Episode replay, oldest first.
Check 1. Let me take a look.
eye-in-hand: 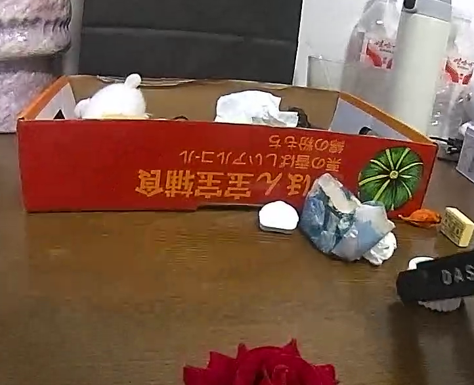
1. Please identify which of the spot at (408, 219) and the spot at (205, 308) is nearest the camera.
The spot at (205, 308).
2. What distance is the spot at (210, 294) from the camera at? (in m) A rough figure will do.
0.27 m.
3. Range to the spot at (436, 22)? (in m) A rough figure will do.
0.54 m.
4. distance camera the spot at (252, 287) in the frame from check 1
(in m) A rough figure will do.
0.28 m.
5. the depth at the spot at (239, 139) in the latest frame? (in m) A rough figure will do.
0.35 m.
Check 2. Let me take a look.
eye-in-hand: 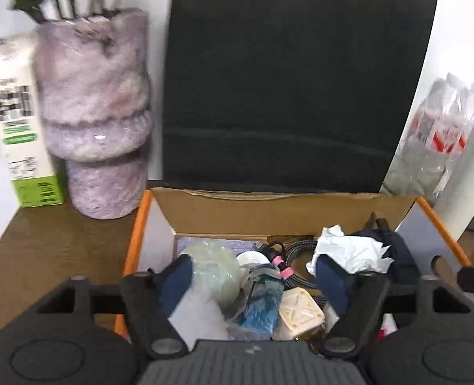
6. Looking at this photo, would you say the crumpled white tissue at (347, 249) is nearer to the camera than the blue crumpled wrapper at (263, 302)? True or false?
False.
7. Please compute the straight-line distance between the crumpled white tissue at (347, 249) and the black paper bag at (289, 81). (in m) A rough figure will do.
0.17 m.
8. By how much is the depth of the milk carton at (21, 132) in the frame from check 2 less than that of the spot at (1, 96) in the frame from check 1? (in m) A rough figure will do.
0.26 m.
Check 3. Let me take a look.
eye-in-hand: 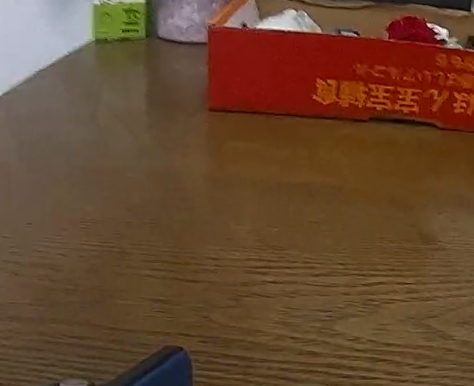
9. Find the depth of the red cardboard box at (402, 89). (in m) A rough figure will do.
0.41 m.
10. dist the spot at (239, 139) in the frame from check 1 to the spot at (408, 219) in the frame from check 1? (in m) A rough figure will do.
0.16 m.
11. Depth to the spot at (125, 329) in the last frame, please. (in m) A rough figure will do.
0.23 m.
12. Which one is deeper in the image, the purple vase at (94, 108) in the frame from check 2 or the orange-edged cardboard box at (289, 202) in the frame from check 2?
The orange-edged cardboard box.
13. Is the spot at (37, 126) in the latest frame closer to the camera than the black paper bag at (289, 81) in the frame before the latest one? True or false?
False.
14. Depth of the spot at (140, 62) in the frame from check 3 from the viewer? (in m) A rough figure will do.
0.59 m.
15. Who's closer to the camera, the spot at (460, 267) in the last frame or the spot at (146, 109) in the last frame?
The spot at (460, 267) in the last frame.
